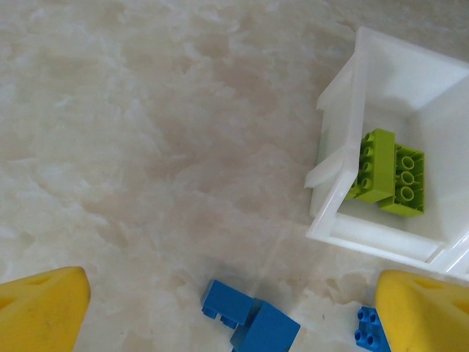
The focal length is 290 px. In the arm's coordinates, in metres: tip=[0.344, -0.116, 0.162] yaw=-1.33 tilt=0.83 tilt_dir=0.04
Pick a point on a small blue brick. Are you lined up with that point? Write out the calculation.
Small blue brick: pixel (222, 300)
Spot straight below the gripper: (190, 284)
Error right in the picture ≈ 0.020 m
Error up in the picture ≈ -0.011 m
Picture right, in the arm's axes = (cos(yaw), sin(yaw)) = (cos(-1.33), sin(-1.33)) = (0.238, -0.971)
Picture up, in the arm's axes = (-sin(yaw), cos(yaw)) = (0.971, 0.238)
Move = error right × picture right + error up × picture up = 0.020 × (0.238, -0.971) + (-0.011) × (0.971, 0.238) = (-0.006, -0.022) m
Target = tip + move = (0.344, -0.116) + (-0.006, -0.022) = (0.338, -0.138) m
Length of the move = √((-0.006)² + (-0.022)²) = 0.023 m
Lined up (within 0.02 m)? 0.023 ≥ 0.02, so no
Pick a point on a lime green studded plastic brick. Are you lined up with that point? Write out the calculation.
Lime green studded plastic brick: pixel (406, 203)
Spot straight below the gripper: (190, 284)
Error right in the picture ≈ 0.197 m
Error up in the picture ≈ 0.072 m
Picture right, in the arm's axes = (cos(yaw), sin(yaw)) = (cos(-1.33), sin(-1.33)) = (0.238, -0.971)
Picture up, in the arm's axes = (-sin(yaw), cos(yaw)) = (0.971, 0.238)
Move = error right × picture right + error up × picture up = 0.197 × (0.238, -0.971) + 0.072 × (0.971, 0.238) = (0.117, -0.174) m
Target = tip + move = (0.344, -0.116) + (0.117, -0.174) = (0.461, -0.290) m
Length of the move = √(0.117² + (-0.174)²) = 0.210 m
Lined up (within 0.02 m)? 0.210 ≥ 0.02, so no
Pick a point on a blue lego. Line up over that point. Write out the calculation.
Blue lego: pixel (370, 337)
Spot straight below the gripper: (190, 284)
Error right in the picture ≈ 0.142 m
Error up in the picture ≈ -0.040 m
Picture right, in the arm's axes = (cos(yaw), sin(yaw)) = (cos(-1.33), sin(-1.33)) = (0.238, -0.971)
Picture up, in the arm's axes = (-sin(yaw), cos(yaw)) = (0.971, 0.238)
Move = error right × picture right + error up × picture up = 0.142 × (0.238, -0.971) + (-0.040) × (0.971, 0.238) = (-0.005, -0.147) m
Target = tip + move = (0.344, -0.116) + (-0.005, -0.147) = (0.339, -0.263) m
Length of the move = √((-0.005)² + (-0.147)²) = 0.147 m
Lined up before moving (within 0.02 m)? 0.147 ≥ 0.02, so no
